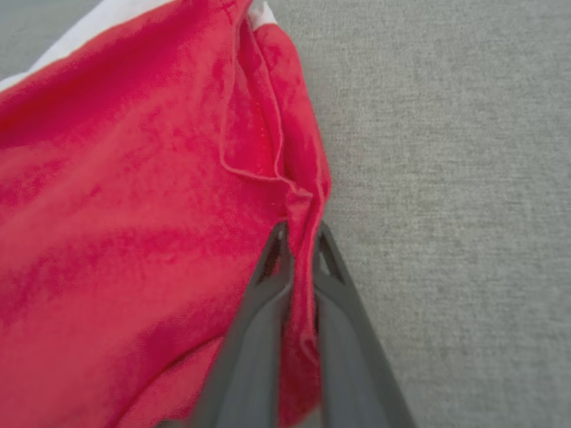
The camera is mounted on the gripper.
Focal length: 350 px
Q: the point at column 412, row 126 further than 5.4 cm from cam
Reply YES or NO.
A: YES
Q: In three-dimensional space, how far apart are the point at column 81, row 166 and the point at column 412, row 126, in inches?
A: My estimate is 4.8 in.
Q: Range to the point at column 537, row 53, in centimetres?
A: Depth: 13.1 cm.
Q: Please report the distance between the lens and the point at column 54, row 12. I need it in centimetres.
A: I'd estimate 20.8 cm.
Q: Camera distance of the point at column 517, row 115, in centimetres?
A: The point at column 517, row 115 sits about 11.9 cm away.
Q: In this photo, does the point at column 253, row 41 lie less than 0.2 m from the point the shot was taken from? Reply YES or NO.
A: YES
